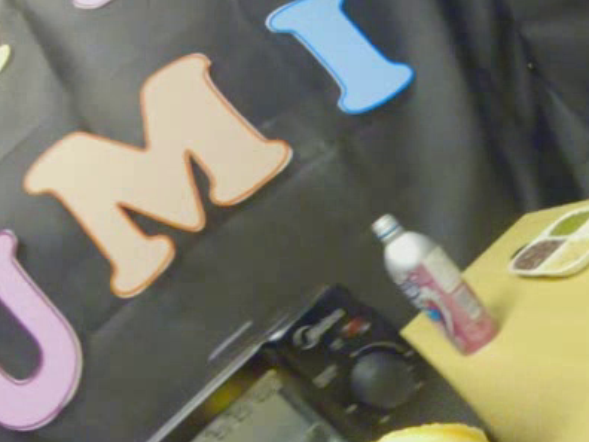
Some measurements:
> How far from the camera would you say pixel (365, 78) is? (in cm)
around 86.4 cm
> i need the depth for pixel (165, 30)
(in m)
around 0.847 m
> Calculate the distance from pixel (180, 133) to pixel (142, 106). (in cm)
around 10.1 cm
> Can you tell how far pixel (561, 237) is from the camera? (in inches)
around 22.7 in
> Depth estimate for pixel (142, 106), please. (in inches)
around 32.0 in
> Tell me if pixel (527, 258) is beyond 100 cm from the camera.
no
